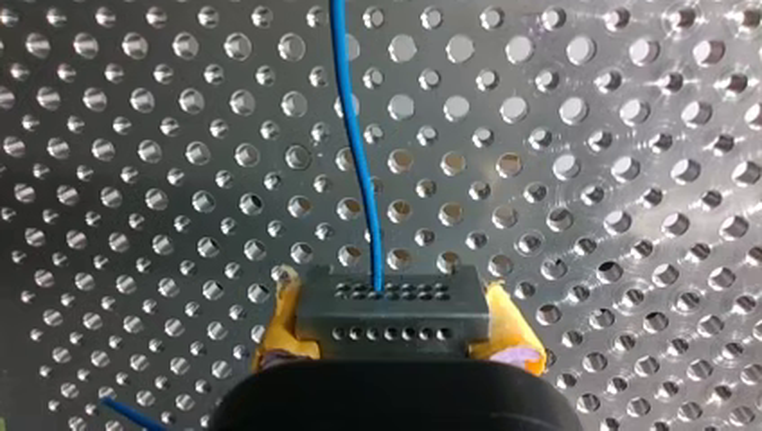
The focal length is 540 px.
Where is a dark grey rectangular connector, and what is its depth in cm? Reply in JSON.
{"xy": [416, 320], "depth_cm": 12.4}
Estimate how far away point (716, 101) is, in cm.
18.2
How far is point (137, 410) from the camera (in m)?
0.26
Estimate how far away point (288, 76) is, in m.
0.20
